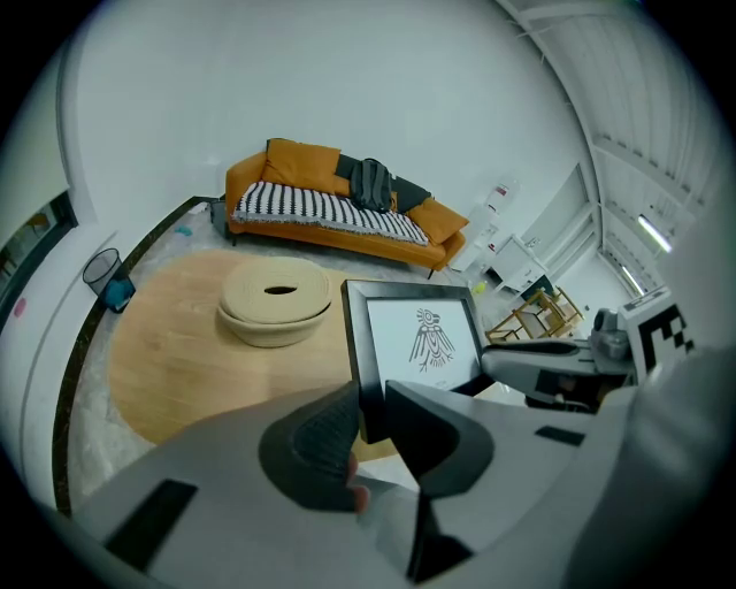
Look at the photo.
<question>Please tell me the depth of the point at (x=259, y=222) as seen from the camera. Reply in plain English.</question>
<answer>It's about 33.2 inches away.</answer>
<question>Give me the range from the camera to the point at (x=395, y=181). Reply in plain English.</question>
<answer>53.8 inches from the camera.</answer>
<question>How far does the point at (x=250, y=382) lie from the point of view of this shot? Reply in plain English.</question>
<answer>Maybe 10.4 inches.</answer>
